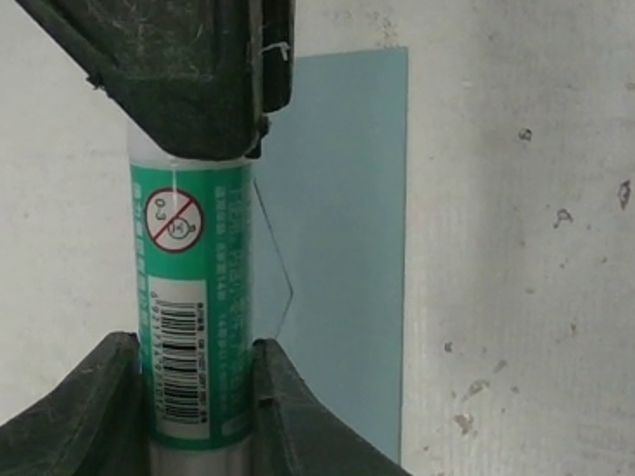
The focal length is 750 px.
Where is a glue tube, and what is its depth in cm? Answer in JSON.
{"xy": [189, 194], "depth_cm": 11.1}
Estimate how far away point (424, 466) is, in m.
0.327
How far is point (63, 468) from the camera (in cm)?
8.1
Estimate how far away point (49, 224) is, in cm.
41.5
